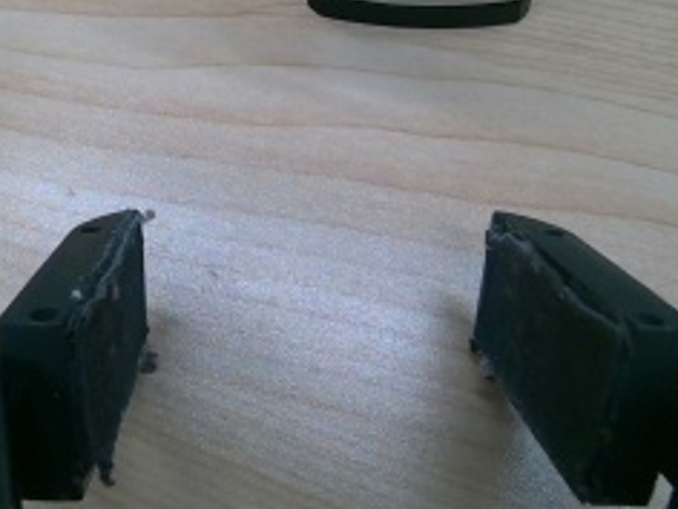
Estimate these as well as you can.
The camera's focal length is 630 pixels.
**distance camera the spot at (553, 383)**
7.9 centimetres

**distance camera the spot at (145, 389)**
10.3 centimetres

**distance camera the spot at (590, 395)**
7.2 centimetres

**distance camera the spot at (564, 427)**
7.7 centimetres

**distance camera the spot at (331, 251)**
11.9 centimetres

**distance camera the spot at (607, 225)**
12.9 centimetres

